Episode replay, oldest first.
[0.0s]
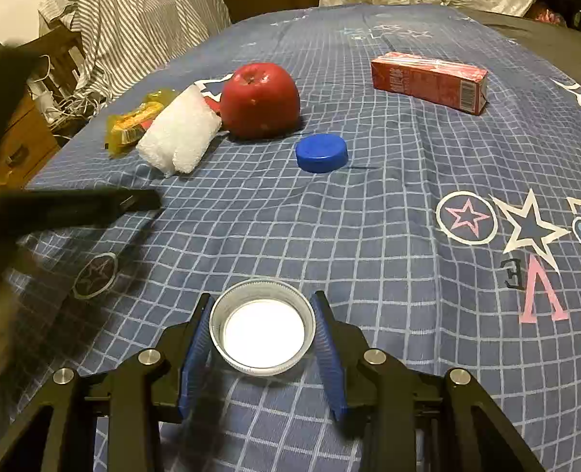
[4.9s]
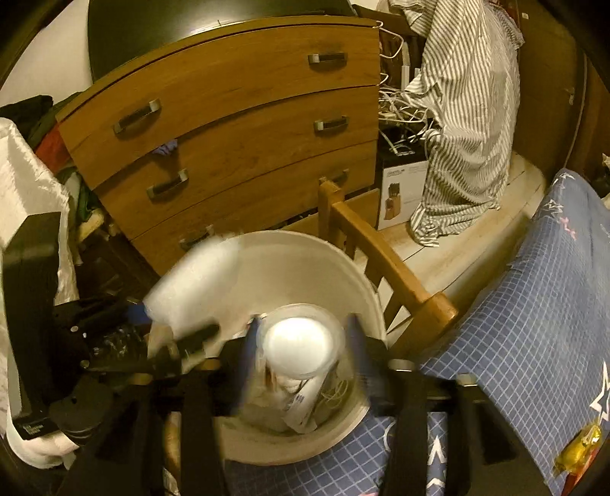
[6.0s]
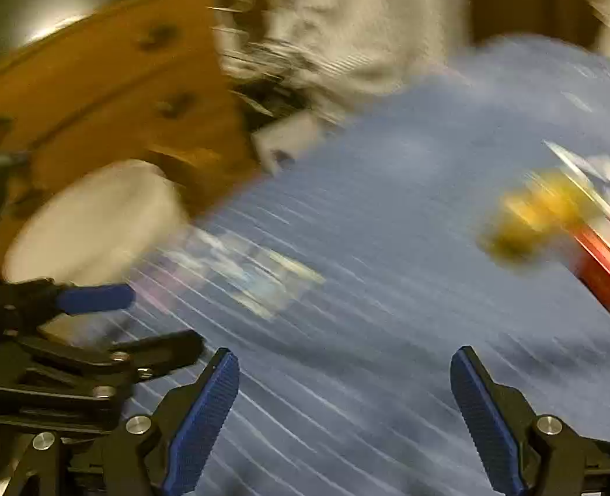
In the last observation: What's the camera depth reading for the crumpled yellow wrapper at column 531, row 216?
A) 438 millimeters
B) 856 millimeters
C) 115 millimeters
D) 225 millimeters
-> D) 225 millimeters
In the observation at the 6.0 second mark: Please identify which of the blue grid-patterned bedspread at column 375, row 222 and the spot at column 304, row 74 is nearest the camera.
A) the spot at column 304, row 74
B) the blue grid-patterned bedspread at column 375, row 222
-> B) the blue grid-patterned bedspread at column 375, row 222
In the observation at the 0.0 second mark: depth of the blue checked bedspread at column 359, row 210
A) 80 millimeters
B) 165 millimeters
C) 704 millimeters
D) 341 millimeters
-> B) 165 millimeters
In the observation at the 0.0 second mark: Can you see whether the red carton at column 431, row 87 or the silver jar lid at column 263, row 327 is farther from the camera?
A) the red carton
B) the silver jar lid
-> A) the red carton
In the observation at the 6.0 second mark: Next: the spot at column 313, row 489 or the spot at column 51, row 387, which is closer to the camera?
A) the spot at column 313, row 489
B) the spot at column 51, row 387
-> B) the spot at column 51, row 387
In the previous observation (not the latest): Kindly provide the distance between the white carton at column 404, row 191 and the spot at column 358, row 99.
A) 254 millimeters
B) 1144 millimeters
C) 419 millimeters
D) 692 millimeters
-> C) 419 millimeters
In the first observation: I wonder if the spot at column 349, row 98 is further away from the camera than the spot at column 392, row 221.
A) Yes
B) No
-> A) Yes
